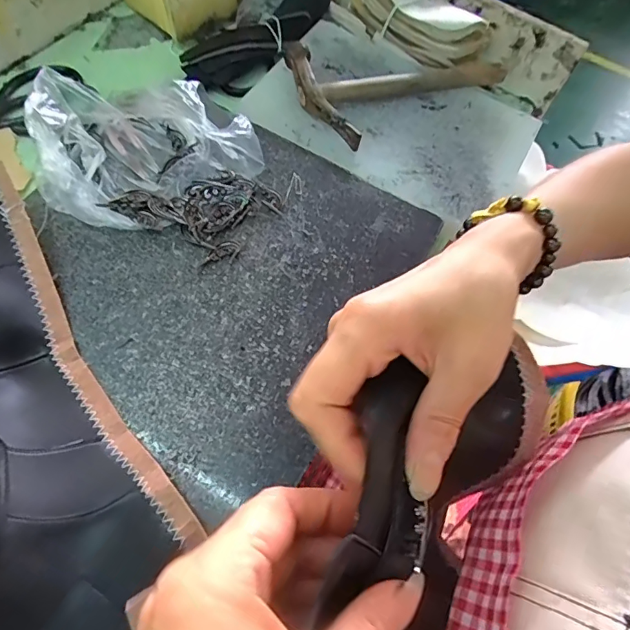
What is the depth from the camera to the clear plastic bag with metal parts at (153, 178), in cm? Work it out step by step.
Opposite edges: (24, 112), (282, 202)
Physical size parallel to the image plane: about 24.5 cm
Size in pixels = sqrt((282 - 24)^2 + (202 - 112)^2) = 273 px
Focal length: about 460 px
Depth = focal length * physical size / size in pixels = 460 * 24.5 / 273 = 41.3 cm
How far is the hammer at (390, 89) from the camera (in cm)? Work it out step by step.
Opposite edges: (280, 52), (506, 75)
Physical size parallel to the image plane: about 25.9 cm
Size in pixels = sqrt((506 - 280)^2 + (75 - 52)^2) = 227 px
Depth = focal length * physical size / size in pixels = 460 * 25.9 / 227 = 52.5 cm
